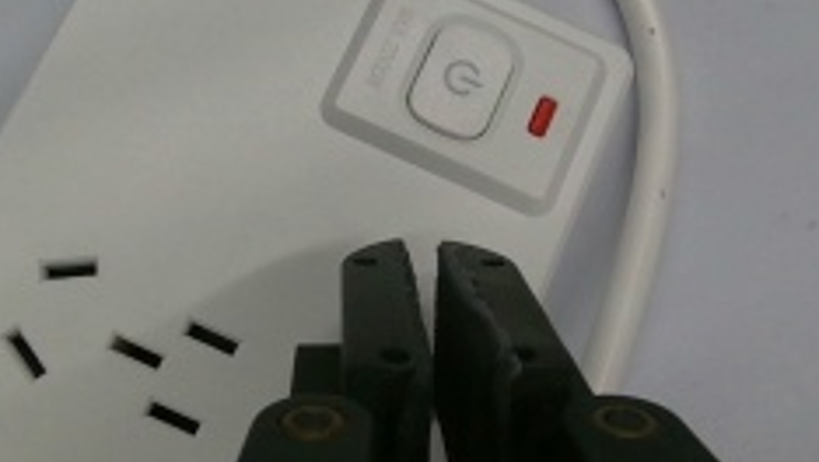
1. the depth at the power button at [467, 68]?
4.6 inches.
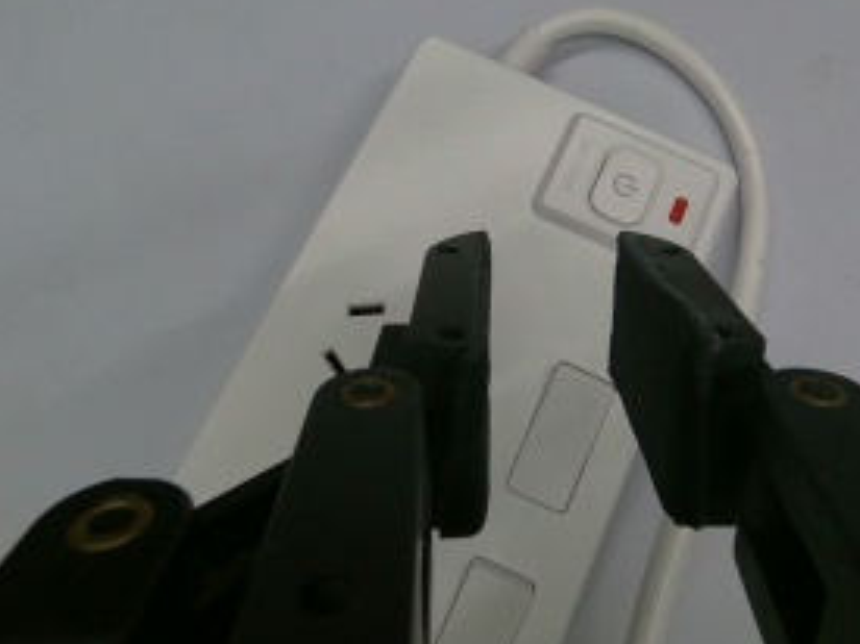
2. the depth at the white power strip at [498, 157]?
6.3 inches.
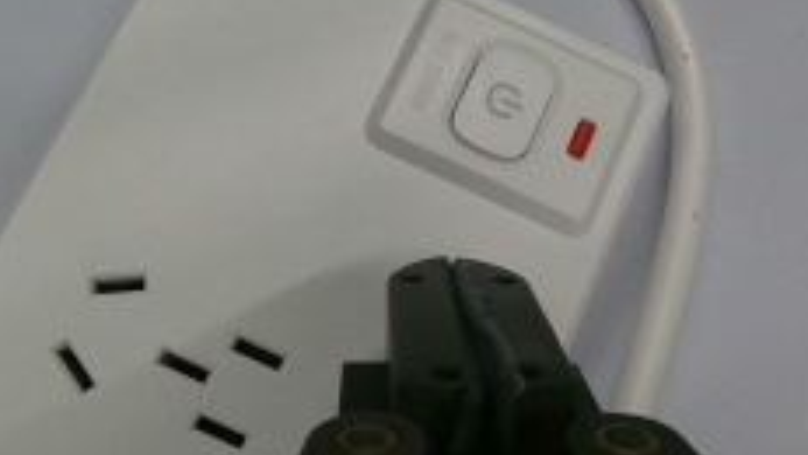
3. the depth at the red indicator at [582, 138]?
4.7 inches.
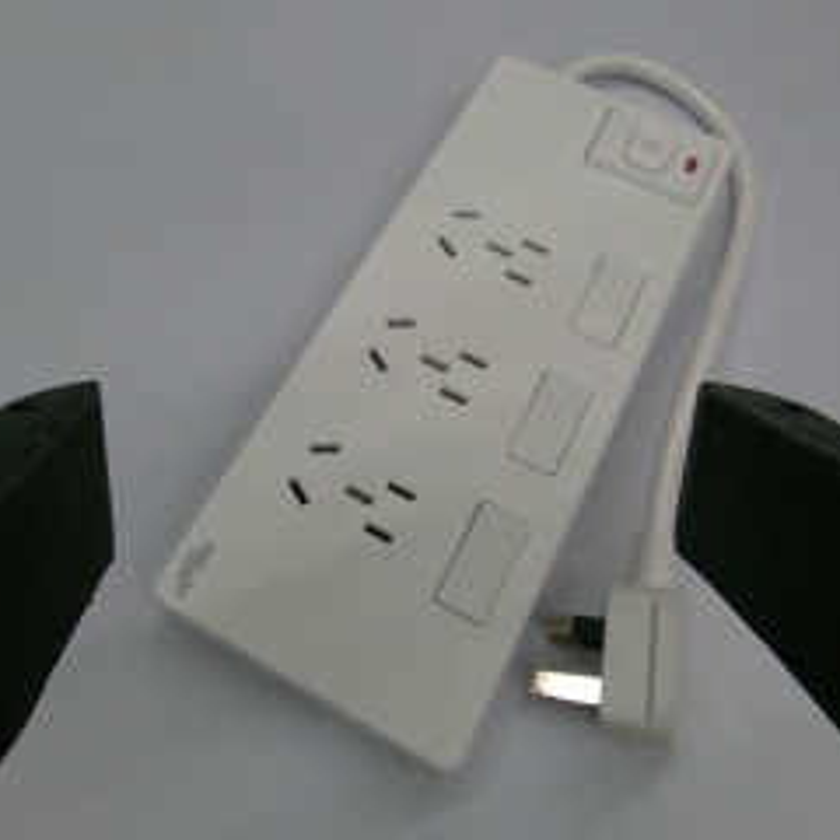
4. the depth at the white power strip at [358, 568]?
7.5 inches.
